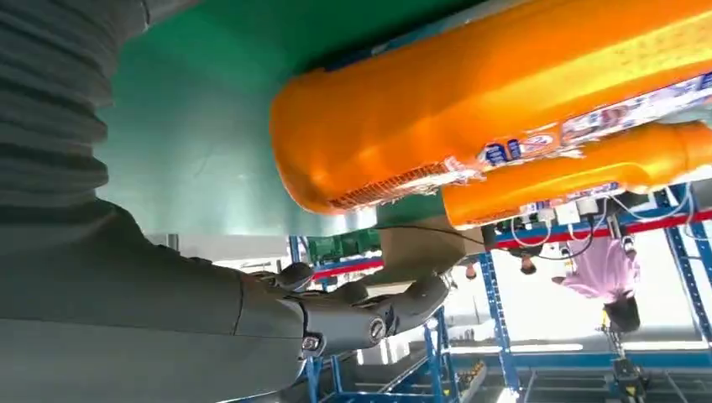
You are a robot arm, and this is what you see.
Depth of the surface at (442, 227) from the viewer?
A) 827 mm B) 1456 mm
A) 827 mm
